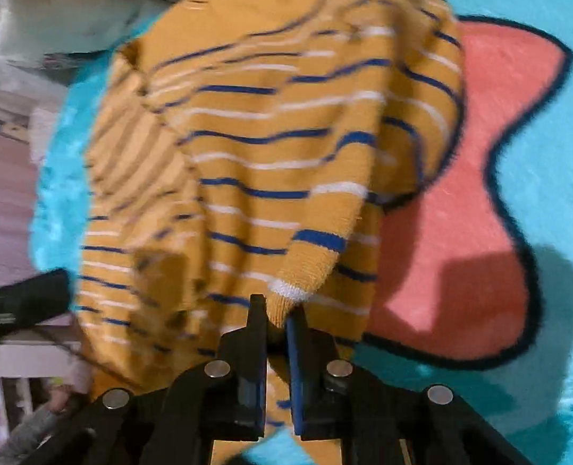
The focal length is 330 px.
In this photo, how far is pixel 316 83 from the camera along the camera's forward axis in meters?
0.206

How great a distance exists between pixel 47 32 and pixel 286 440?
63.4cm

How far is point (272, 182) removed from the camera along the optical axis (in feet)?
0.759

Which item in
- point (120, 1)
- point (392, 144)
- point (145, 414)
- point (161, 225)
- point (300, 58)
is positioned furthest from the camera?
point (120, 1)

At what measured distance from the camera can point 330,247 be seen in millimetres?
123

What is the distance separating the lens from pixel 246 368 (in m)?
0.086

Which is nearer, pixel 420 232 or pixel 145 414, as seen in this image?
pixel 145 414

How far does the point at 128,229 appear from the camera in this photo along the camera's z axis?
0.312 meters

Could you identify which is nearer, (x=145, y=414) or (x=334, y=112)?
(x=145, y=414)

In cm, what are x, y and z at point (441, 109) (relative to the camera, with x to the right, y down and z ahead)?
(9.4, -7.3, 17.3)

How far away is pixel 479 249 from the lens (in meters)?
0.169

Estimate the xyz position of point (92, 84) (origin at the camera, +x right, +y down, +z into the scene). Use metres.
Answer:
(-0.391, -0.297, 0.533)

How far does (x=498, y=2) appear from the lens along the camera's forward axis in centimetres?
16.4

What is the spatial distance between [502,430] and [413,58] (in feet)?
0.777

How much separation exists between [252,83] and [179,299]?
183mm

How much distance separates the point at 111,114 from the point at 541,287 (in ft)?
1.550

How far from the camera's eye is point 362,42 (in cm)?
16.9
